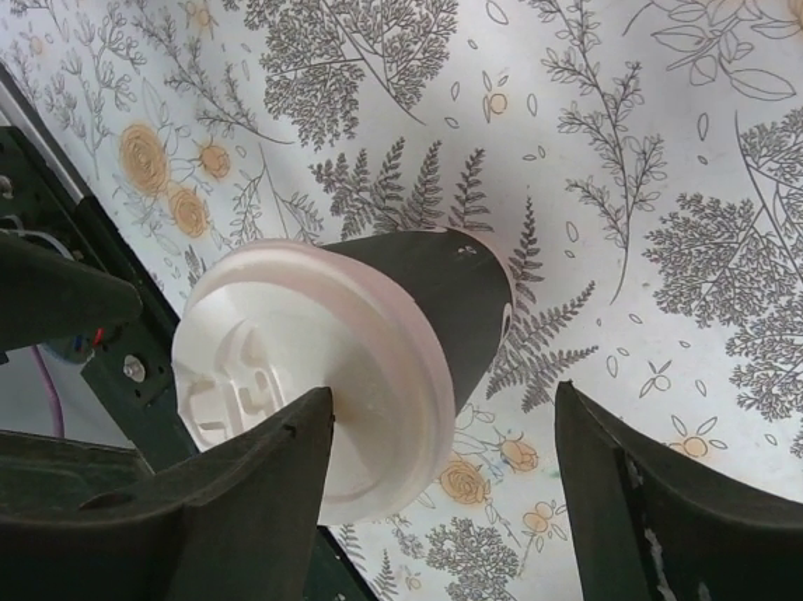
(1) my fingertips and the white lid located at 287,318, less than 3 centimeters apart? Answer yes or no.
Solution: No.
